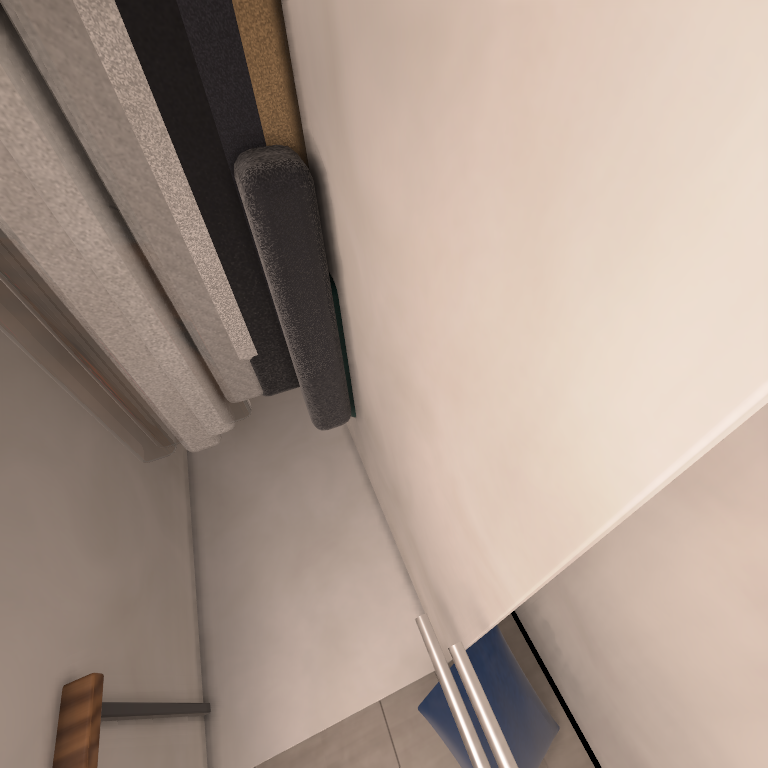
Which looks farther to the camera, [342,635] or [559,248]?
[342,635]

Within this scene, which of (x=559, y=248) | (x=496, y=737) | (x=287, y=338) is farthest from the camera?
(x=287, y=338)

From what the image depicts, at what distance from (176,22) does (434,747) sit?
200.6 cm

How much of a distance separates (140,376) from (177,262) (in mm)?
404

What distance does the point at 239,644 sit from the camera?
1380 mm

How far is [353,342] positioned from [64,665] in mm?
960

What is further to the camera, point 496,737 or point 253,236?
point 253,236

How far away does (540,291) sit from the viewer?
28.6 cm

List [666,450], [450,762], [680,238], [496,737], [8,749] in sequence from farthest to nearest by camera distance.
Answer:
[450,762] → [8,749] → [496,737] → [666,450] → [680,238]

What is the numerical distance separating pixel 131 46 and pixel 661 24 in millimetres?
871

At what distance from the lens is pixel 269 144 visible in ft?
2.752

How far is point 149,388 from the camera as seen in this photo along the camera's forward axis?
117.1 cm

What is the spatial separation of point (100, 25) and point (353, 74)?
0.500 m

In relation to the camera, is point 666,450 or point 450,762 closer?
point 666,450

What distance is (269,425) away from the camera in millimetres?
2019

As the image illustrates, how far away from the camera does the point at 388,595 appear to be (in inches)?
57.84

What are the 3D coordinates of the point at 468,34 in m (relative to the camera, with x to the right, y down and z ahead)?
(0.062, -0.256, 0.274)

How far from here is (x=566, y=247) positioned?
0.250m

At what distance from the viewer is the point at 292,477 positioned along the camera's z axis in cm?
181.4

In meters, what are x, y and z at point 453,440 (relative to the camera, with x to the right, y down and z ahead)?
(0.105, 0.085, 0.562)

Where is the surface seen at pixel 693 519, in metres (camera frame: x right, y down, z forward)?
(0.507, 0.222, 0.611)

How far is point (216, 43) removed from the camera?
2.282ft

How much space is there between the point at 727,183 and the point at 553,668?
5.388 ft
